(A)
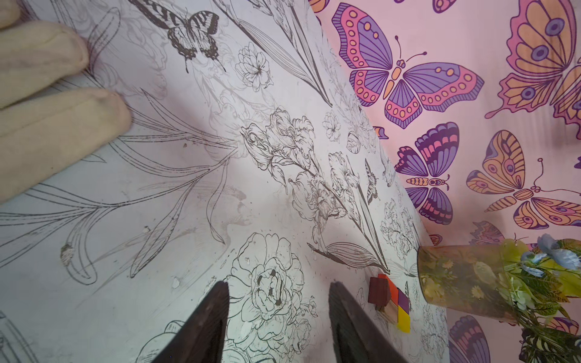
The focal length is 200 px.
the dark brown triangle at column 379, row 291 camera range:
14 in
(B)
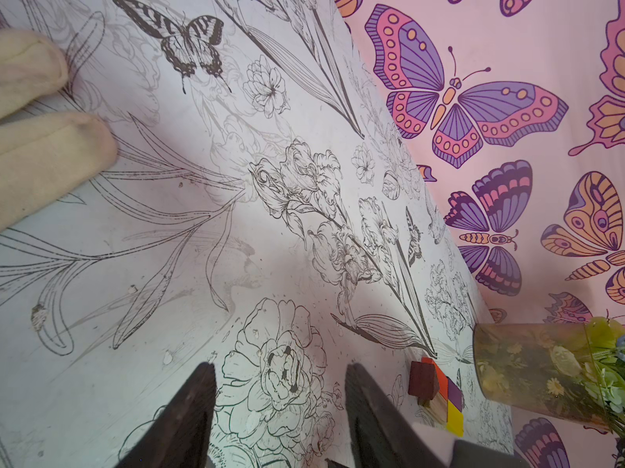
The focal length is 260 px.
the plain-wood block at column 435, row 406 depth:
15 in
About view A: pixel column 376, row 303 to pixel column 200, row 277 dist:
12 in
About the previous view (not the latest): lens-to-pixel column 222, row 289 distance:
3 in
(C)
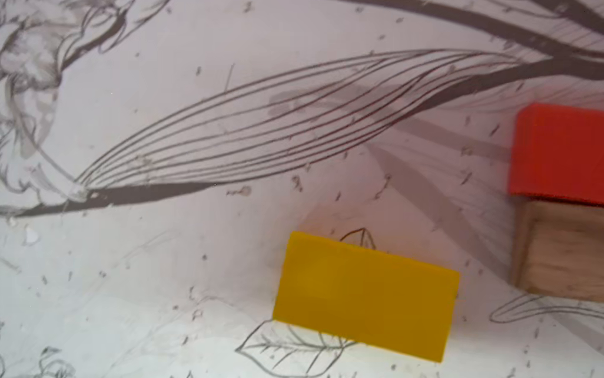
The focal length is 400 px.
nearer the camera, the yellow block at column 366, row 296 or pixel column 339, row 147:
the yellow block at column 366, row 296
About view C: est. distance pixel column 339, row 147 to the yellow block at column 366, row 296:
2 in
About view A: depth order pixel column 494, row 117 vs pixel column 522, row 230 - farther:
pixel column 522, row 230
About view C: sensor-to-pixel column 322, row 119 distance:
6 in
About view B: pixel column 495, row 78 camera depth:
17 in
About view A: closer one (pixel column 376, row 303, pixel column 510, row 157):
pixel column 376, row 303
